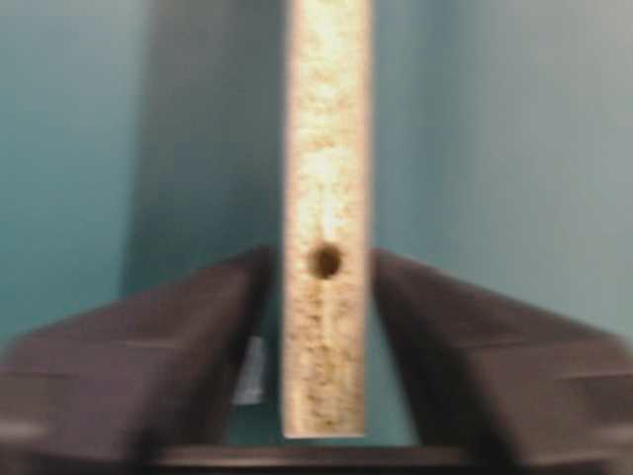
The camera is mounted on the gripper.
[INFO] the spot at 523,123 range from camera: 0.19 meters.
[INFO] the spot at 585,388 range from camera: 0.07 meters.
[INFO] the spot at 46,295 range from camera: 0.17 meters.
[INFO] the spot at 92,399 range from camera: 0.06 meters.
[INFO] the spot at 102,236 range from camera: 0.17 meters.
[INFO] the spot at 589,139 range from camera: 0.19 meters.
